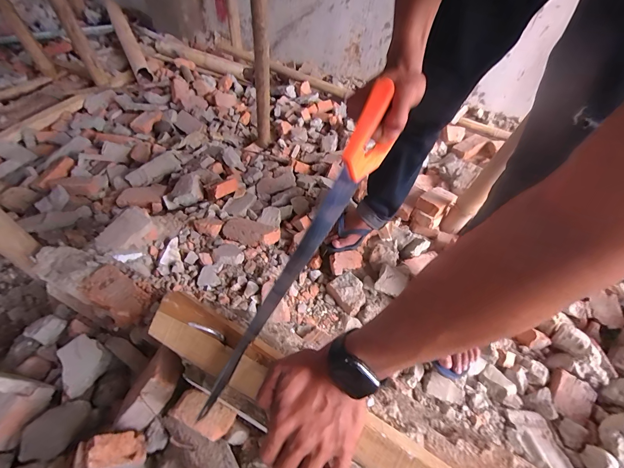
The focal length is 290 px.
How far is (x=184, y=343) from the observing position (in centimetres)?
36.4

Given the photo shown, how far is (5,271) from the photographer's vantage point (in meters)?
0.785

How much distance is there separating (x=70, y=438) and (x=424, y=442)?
52.7 cm

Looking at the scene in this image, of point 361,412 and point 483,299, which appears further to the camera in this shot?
point 361,412

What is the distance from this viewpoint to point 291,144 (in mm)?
1363

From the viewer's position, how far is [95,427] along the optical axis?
0.486 metres

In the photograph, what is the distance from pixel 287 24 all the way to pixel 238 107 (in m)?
0.689

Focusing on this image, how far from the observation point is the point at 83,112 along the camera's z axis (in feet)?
4.483

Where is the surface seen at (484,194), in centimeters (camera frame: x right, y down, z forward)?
(50.0, -11.5, 85.0)

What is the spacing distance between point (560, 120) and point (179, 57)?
199.6 centimetres

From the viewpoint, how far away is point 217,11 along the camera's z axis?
1906mm

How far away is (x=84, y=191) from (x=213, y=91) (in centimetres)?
89.9

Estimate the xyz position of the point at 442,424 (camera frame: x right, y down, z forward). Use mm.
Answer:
(164, 239, 369)

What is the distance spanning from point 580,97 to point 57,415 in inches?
37.04

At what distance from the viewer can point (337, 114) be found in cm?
147.9

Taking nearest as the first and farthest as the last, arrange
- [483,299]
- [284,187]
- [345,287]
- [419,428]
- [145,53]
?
[483,299] → [419,428] → [345,287] → [284,187] → [145,53]

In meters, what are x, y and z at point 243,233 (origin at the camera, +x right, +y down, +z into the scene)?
(-0.197, -0.001, 0.851)

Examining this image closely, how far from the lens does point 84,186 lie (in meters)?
1.031

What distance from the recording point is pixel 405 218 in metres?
1.012

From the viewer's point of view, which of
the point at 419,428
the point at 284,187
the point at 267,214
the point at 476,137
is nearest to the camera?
the point at 419,428

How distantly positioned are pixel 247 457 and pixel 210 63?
6.295ft

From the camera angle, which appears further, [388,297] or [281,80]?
[281,80]
